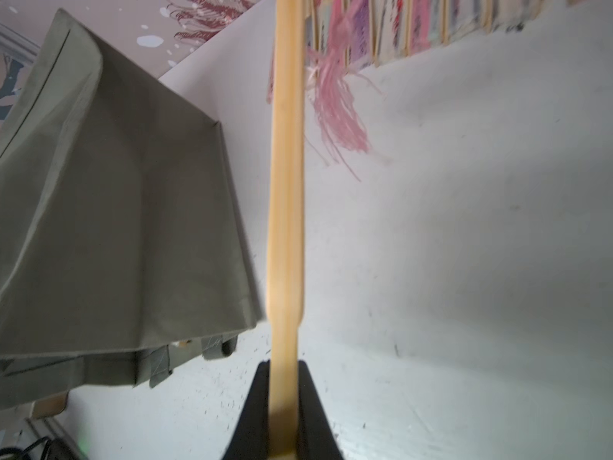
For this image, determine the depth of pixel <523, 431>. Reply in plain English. Measured from the camera, pixel <523, 431> is 6.4 in away.
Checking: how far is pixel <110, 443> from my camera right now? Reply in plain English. From the lens, pixel <110, 443> is about 13.9 in away.
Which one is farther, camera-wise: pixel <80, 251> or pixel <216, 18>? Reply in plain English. Seen from the camera, of pixel <80, 251> and pixel <216, 18> the further one is pixel <216, 18>.
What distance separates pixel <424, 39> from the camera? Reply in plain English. Pixel <424, 39> lies at roughly 9.5 in from the camera.
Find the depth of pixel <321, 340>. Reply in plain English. The estimated depth of pixel <321, 340> from the camera is 9.2 in.
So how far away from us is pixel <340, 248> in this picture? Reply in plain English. Pixel <340, 248> is at a depth of 9.6 in.
